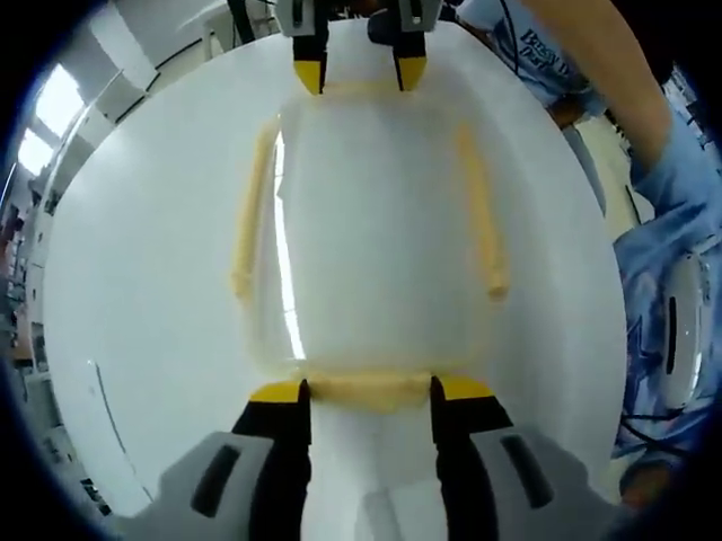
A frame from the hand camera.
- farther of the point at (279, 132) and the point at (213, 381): The point at (279, 132).
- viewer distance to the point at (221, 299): 5 inches.
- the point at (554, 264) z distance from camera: 5 inches.
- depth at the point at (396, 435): 4 inches.
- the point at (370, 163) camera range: 6 inches.
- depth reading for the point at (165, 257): 6 inches.
